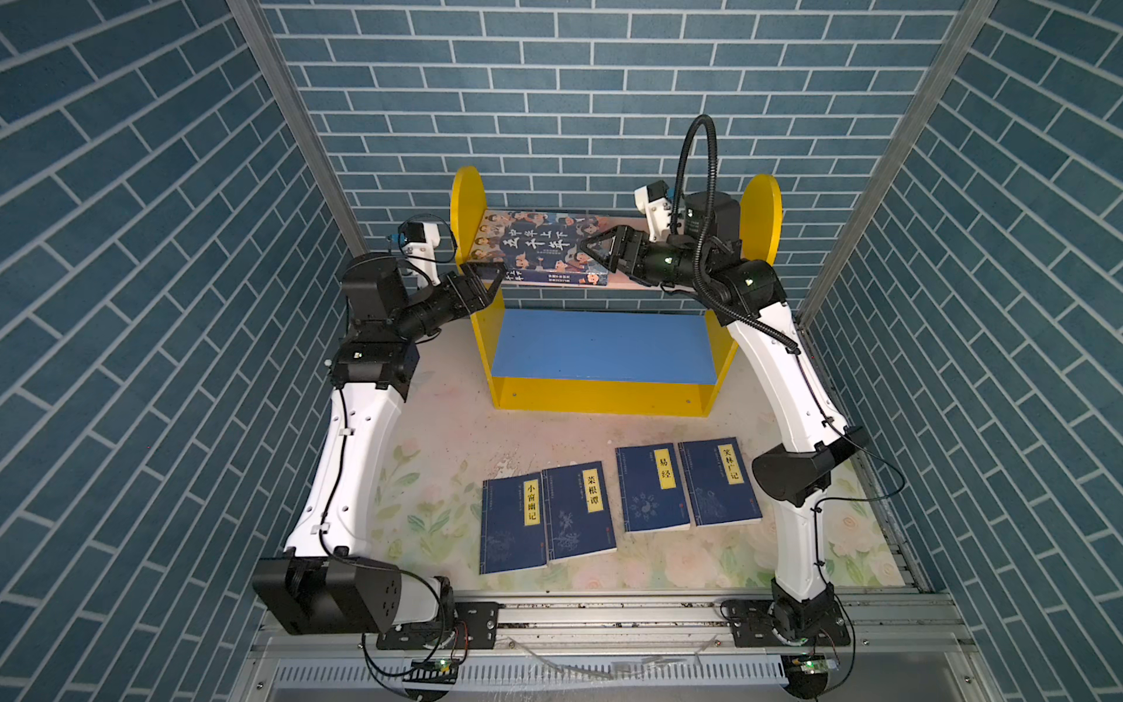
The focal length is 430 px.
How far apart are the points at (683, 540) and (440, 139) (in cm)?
95.7
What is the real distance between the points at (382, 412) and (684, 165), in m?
0.504
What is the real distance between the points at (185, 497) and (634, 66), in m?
1.004
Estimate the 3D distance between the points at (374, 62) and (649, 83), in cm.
51.5
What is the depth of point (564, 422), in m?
1.027
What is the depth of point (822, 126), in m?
0.882
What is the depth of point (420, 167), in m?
0.942
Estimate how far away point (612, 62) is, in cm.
78.8
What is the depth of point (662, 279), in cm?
62.6
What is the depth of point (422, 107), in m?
0.851
